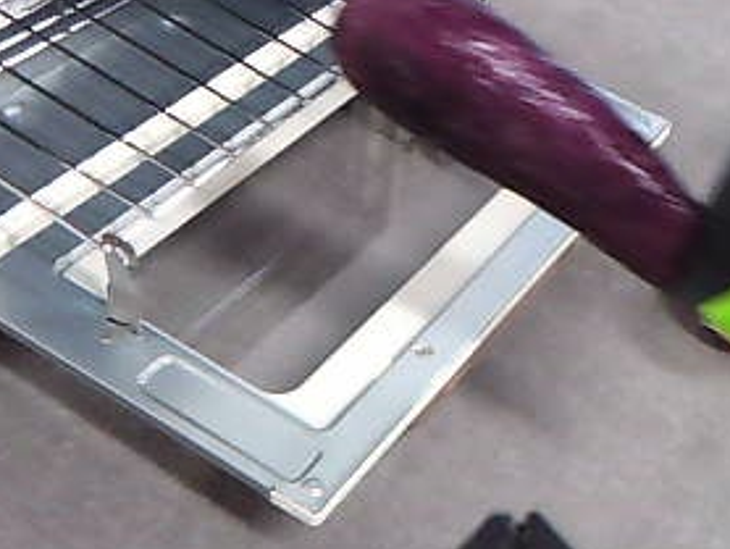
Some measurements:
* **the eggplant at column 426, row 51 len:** 13.5cm
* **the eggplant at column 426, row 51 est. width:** 4.1cm
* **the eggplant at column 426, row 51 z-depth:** 37.2cm
